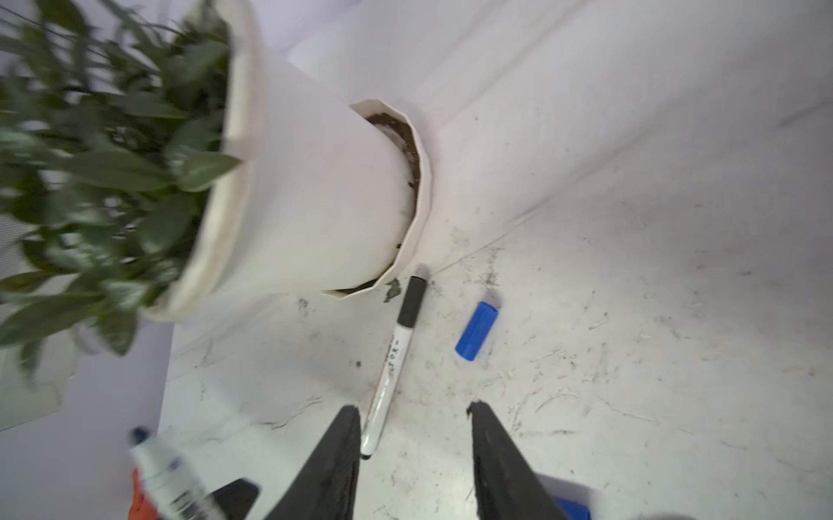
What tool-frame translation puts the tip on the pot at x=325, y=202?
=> left 45 millimetres / up 39 millimetres / forward 92 millimetres
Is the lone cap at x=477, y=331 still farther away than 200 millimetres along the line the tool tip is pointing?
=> no
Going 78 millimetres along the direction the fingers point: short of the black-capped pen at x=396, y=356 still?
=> yes
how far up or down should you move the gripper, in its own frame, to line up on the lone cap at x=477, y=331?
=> down 36 millimetres
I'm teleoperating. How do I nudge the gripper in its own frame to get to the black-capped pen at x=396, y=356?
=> left 9 millimetres / down 74 millimetres / forward 98 millimetres
